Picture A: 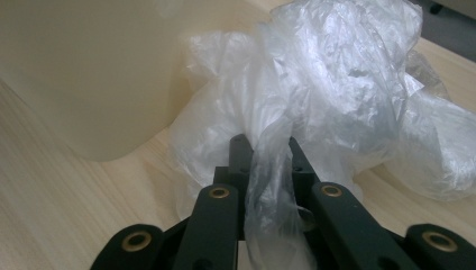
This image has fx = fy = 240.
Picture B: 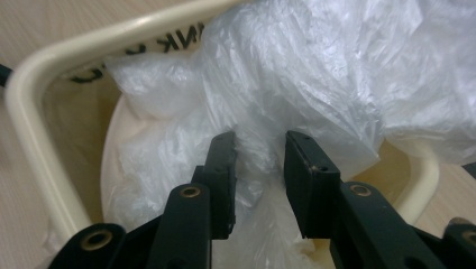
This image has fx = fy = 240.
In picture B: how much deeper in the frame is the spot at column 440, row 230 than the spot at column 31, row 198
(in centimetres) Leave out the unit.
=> 5.8
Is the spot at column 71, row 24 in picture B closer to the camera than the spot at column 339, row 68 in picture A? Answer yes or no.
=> no
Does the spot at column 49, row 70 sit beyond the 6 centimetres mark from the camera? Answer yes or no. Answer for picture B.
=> yes
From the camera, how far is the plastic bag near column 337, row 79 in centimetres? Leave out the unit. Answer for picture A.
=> 12.9
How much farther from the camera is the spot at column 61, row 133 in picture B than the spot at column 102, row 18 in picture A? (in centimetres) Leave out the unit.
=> 3.6
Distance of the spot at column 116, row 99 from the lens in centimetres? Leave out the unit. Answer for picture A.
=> 12.6
